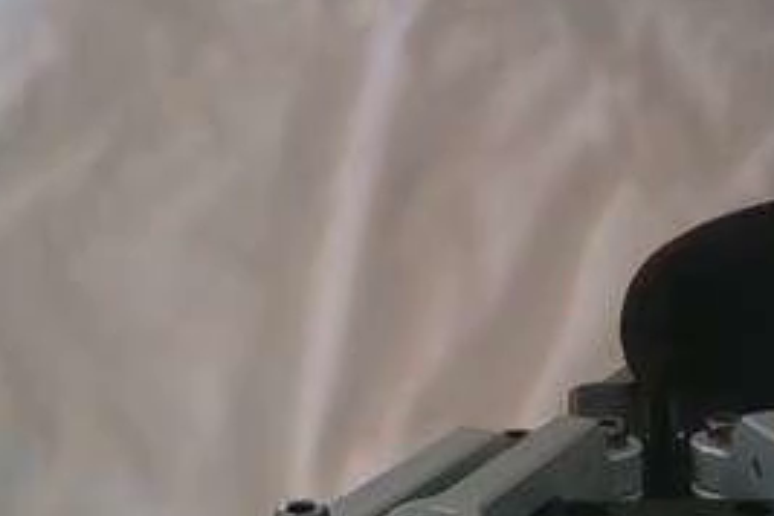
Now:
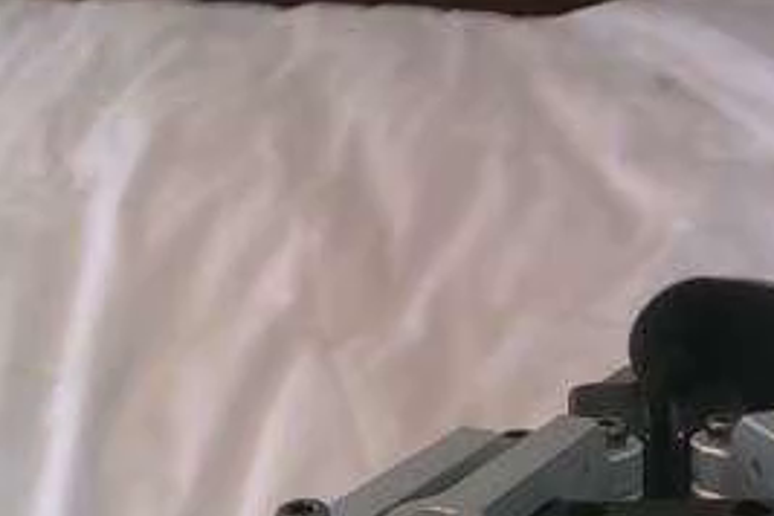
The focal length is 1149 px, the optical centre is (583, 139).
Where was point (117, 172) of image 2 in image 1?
[399, 16]
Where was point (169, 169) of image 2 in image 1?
[455, 19]
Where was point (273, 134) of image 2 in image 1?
[563, 13]
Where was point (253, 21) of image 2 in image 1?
out of view
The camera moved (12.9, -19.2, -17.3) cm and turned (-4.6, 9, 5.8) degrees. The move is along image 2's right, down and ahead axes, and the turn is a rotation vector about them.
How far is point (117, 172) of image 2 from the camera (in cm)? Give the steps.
Match in image 1: (399, 16)
Lens distortion: small
Without the rotation = (399, 16) rotated by (4.6, -9, -5.8) degrees = (187, -55)
Shift in y = -55 − 172 = -227 px
Pixels from centre = -55 − 139 = -194 px
Depth = (focal length × move down − pixels from centre × move ahead) ÷ shift = (1149 × (-19.2) − (-194) × (-17.3)) ÷ (-227) = (-22060.8 − 3356.2) ÷ (-227) = -25417 ÷ (-227) = 112.0 cm
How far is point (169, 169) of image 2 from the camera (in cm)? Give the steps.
Match in image 1: (455, 19)
Lens distortion: small
Without the rotation = (455, 19) rotated by (4.6, -9, -5.8) degrees = (248, -57)
Shift in y = -57 − 169 = -226 px
Pixels from centre = -57 − 139 = -196 px
Depth = (focal length × move down − pixels from centre × move ahead) ÷ shift = (1149 × (-19.2) − (-196) × (-17.3)) ÷ (-226) = (-22060.8 − 3390.8) ÷ (-226) = -25451.6 ÷ (-226) = 112.6 cm
